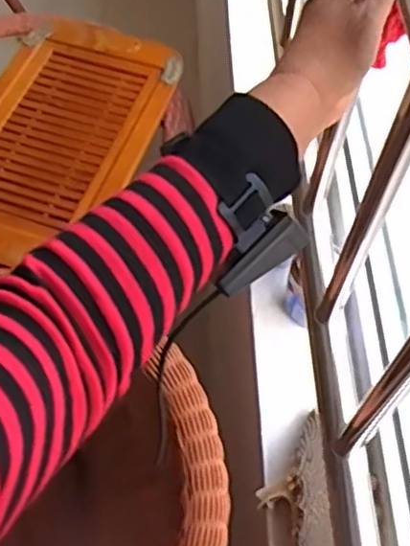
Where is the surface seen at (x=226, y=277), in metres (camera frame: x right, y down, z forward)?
(0.014, 0.002, 0.460)

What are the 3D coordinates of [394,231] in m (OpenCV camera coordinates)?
(0.273, -0.062, 0.996)

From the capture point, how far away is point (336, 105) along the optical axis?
1.503ft

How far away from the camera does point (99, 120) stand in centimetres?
112.3

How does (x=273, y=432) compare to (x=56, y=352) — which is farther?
(x=273, y=432)

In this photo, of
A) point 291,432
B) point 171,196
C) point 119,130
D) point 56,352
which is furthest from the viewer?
point 119,130

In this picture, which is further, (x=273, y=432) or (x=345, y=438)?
(x=273, y=432)

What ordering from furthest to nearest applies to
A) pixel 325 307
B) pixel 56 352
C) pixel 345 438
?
pixel 325 307, pixel 345 438, pixel 56 352

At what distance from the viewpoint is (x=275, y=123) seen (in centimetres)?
43.0

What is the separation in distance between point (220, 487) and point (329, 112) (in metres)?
0.44

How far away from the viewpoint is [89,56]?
47.22 inches

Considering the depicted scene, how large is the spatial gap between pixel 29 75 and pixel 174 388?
0.69 metres

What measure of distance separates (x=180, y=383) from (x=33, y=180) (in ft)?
1.59

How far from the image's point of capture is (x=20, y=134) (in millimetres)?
1118

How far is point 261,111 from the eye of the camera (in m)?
0.43

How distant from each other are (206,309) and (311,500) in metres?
0.80

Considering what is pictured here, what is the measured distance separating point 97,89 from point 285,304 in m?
0.58

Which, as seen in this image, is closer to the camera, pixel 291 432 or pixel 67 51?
pixel 291 432

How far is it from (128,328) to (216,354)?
3.675 ft

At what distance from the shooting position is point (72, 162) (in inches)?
43.47

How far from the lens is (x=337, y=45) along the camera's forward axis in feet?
1.44

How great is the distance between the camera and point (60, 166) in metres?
1.10

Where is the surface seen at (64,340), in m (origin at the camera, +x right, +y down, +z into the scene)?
(-0.075, 0.036, 0.356)
